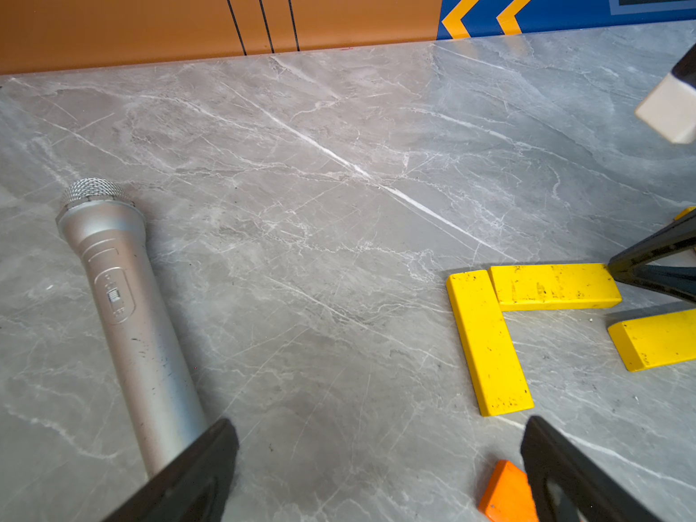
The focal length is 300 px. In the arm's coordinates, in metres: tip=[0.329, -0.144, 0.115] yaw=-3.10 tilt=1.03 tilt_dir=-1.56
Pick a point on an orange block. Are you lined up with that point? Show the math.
Orange block: at (508, 507)
Spot straight below the gripper: (374, 446)
Error right in the image: about 0.071 m
Error up in the image: about -0.027 m
Image right, in the arm's axes = (cos(yaw), sin(yaw)) = (cos(-3.10), sin(-3.10)) = (-0.999, -0.042)
Image up, in the arm's axes = (-sin(yaw), cos(yaw)) = (0.042, -0.999)
Move = error right * image right + error up * image up = 0.071 * (-0.999, -0.042) + (-0.027) * (0.042, -0.999) = (-0.072, 0.024) m
New position = tip + move = (0.329, -0.144) + (-0.072, 0.024) = (0.257, -0.120) m
Length of the move = sqrt((-0.072)^2 + 0.024^2) = 0.076 m
Lined up (within 0.02 m)? 0.076 >= 0.02, so no
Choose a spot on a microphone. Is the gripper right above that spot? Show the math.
Microphone: at (100, 220)
Spot straight below the gripper: (374, 446)
Error right in the image: about -0.191 m
Error up in the image: about 0.125 m
Image right, in the arm's axes = (cos(yaw), sin(yaw)) = (cos(-3.10), sin(-3.10)) = (-0.999, -0.042)
Image up, in the arm's axes = (-sin(yaw), cos(yaw)) = (0.042, -0.999)
Move = error right * image right + error up * image up = -0.191 * (-0.999, -0.042) + 0.125 * (0.042, -0.999) = (0.196, -0.117) m
New position = tip + move = (0.329, -0.144) + (0.196, -0.117) = (0.525, -0.261) m
Length of the move = sqrt(0.196^2 + (-0.117)^2) = 0.228 m
Lined up (within 0.02 m)? 0.228 >= 0.02, so no
